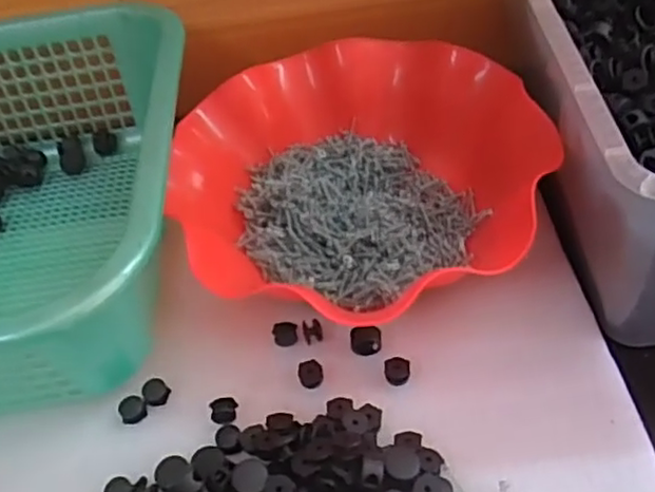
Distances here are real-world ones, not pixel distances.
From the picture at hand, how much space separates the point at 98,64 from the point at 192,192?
143mm

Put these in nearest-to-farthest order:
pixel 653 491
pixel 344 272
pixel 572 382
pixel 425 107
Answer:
pixel 653 491 → pixel 572 382 → pixel 344 272 → pixel 425 107

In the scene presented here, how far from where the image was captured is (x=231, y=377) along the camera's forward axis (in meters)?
0.371

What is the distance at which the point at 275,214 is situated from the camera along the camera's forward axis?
0.422 meters

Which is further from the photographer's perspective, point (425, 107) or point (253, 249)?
point (425, 107)

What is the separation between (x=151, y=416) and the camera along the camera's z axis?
14.32 inches

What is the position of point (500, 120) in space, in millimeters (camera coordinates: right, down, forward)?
(106, -76, 414)

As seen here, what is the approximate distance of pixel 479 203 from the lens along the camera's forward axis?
1.390 ft

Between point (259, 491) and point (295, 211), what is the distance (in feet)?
0.560

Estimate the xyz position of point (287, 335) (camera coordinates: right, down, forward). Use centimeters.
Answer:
(-2.2, 5.0, 38.3)

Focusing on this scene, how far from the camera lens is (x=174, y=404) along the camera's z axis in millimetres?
366

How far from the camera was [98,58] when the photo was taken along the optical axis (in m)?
0.503

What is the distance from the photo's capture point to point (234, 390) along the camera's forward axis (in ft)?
1.202

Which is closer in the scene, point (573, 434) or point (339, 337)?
point (573, 434)

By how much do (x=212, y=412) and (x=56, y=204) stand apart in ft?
0.738

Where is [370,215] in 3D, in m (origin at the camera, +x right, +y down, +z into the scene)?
(0.025, -0.018, 0.398)

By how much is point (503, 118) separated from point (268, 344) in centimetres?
19.5

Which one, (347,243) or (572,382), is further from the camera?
(347,243)

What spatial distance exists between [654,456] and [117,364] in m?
0.275

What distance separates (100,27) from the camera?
1.608 ft

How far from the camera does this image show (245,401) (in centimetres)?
36.1

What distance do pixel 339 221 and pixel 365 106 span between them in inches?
4.19

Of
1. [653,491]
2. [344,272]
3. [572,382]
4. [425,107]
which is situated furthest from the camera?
[425,107]
